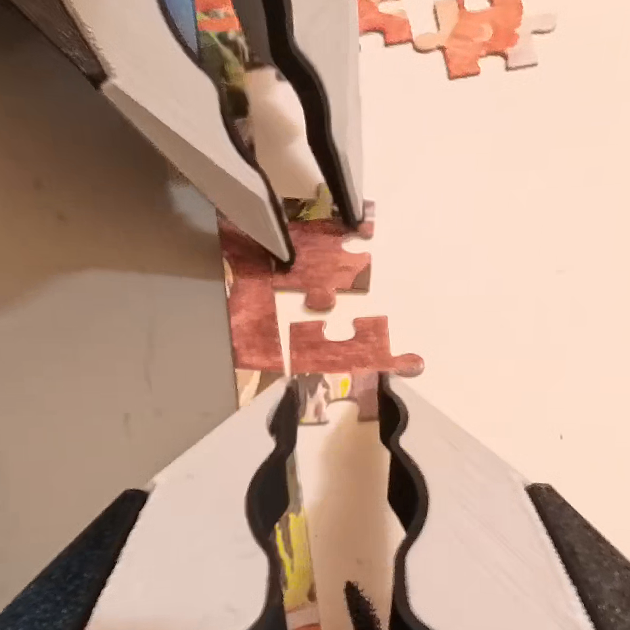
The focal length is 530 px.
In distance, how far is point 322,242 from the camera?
0.616 ft

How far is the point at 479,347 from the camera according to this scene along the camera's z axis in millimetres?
165

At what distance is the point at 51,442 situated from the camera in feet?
0.546

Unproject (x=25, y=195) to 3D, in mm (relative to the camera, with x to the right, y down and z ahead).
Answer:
(-102, -38, 209)

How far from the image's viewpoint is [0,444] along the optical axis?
0.551ft

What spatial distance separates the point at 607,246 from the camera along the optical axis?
0.175 m

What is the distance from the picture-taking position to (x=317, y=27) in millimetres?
157

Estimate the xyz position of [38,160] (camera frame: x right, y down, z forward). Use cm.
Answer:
(-9.8, -5.1, 21.5)

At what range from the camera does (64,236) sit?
200 mm

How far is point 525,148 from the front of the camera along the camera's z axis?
19.5 centimetres

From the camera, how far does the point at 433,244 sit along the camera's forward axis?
7.20 inches

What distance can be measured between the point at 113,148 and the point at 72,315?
0.213ft

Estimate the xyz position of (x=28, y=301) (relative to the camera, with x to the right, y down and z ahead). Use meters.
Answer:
(-0.096, -0.001, 0.190)
